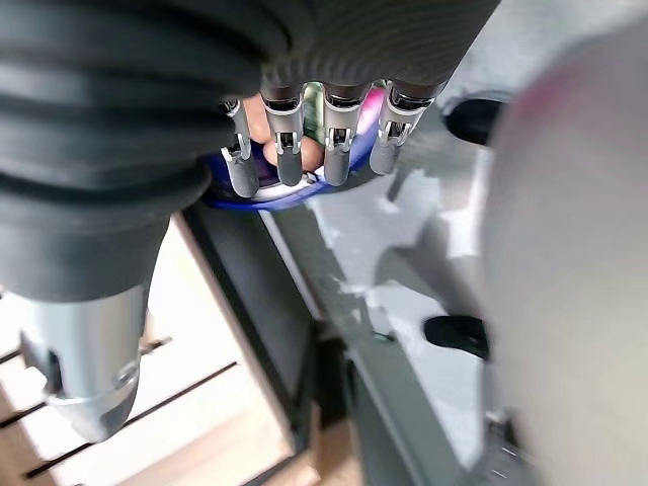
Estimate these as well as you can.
(1) Estimate the extra distance from the camera to the spot at pixel (357, 241) compared with the spot at pixel (289, 124). Answer in centimeters. Number only.
Solution: 60.8
(2) In this picture, how far from the camera is the spot at pixel (422, 378), in centimeters? Number only.
Solution: 77.3
(3) What's nearer the camera in this picture, the spot at pixel (298, 98) or the spot at pixel (83, 117)?
Solution: spot at pixel (83, 117)
